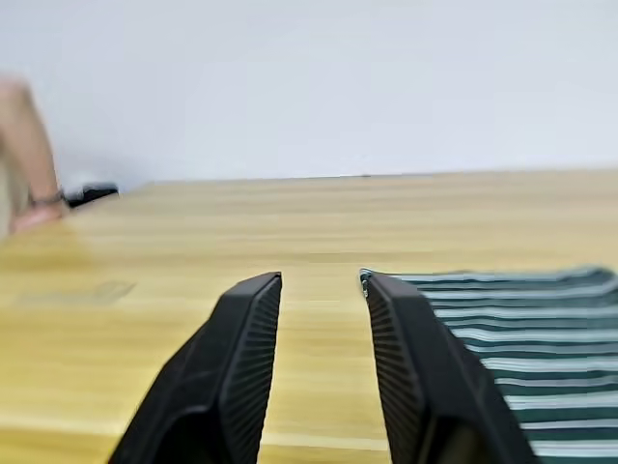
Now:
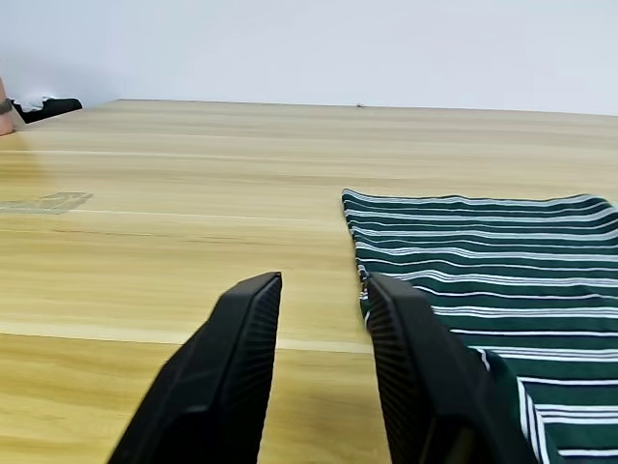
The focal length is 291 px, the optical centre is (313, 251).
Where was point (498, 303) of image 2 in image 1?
[519, 391]
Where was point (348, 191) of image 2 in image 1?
[365, 271]
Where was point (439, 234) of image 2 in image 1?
[455, 314]
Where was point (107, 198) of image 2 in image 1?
[147, 286]
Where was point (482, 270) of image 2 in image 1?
[501, 354]
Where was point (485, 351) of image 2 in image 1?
hidden
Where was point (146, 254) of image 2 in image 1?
hidden
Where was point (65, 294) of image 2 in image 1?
[115, 391]
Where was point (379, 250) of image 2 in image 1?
hidden
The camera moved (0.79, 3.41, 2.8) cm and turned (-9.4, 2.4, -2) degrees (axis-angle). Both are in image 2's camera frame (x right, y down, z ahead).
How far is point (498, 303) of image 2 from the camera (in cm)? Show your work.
In image 1: (519, 391)
Lens distortion: small
With the camera's turn undone = (519, 391) rotated by (9.4, -2.4, 2) degrees = (486, 339)
Disparity in y = 339 - 303 = 36 px
Pixels from centre = 339 - 251 = 88 px
Depth = (focal length * move down - pixels from centre * move ahead) / disparity = (291 * 3.41 - 88 * 2.8) / 36 = (992.31 - 246.4) / 36 = 745.91 / 36 = 20.7 cm
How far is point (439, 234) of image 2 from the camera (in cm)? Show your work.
In image 1: (455, 314)
Lens distortion: small
With the camera's turn undone = (455, 314) rotated by (9.4, -2.4, 2) degrees = (436, 269)
Disparity in y = 269 - 234 = 35 px
Pixels from centre = 269 - 251 = 18 px
Depth = (focal length * move down - pixels from centre * move ahead) / disparity = (291 * 3.41 - 18 * 2.8) / 35 = (992.31 - 50.4) / 35 = 941.91 / 35 = 26.9 cm
